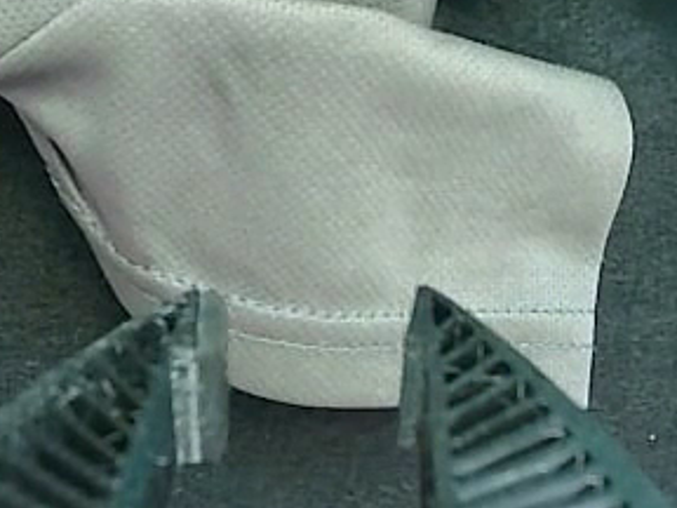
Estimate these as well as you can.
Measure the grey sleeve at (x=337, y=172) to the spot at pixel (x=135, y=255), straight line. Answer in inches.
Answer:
About 1.5 in
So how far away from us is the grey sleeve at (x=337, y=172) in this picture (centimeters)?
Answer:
About 16.8 cm
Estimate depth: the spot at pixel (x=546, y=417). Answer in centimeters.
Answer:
About 10.7 cm
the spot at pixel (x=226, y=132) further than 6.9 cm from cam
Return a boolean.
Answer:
True
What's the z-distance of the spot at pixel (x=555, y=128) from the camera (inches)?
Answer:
About 6.7 in
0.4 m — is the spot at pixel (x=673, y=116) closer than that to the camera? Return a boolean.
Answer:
True
